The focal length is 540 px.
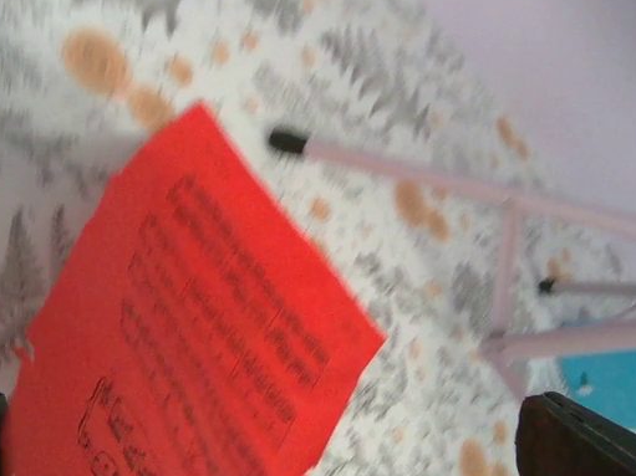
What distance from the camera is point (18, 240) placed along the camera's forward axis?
0.235 m

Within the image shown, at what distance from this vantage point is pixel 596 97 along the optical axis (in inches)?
25.85

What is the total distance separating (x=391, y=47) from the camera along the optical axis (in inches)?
21.27

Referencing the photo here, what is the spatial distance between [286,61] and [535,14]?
0.330 m

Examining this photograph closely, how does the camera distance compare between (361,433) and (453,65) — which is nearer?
(361,433)

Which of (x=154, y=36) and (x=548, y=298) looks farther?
(x=548, y=298)

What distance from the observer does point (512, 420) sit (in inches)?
20.02

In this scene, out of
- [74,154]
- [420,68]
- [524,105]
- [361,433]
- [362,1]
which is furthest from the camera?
[524,105]

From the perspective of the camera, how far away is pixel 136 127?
0.299 meters

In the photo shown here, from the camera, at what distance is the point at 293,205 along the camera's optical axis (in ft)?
1.232

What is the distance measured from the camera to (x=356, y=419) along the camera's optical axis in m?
0.365

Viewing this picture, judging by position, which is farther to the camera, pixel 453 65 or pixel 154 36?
pixel 453 65

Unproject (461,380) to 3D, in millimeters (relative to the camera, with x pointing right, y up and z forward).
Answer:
(117, -119, 465)

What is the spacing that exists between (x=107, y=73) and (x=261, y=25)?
0.499 ft

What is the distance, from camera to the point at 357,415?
1.203ft

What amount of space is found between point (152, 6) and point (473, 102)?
16.54 inches

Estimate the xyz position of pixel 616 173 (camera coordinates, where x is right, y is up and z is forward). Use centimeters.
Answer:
(38.0, 8.4, 73.4)

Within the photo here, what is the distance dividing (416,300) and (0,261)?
1.039ft

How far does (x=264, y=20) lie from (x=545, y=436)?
384 millimetres

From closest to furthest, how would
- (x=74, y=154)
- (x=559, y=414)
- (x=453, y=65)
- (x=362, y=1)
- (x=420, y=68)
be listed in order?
1. (x=559, y=414)
2. (x=74, y=154)
3. (x=362, y=1)
4. (x=420, y=68)
5. (x=453, y=65)

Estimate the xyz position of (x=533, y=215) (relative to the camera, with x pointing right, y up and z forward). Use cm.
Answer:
(25.3, 2.7, 67.1)

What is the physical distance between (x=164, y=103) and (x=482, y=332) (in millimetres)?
351

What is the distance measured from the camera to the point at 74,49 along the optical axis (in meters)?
0.282
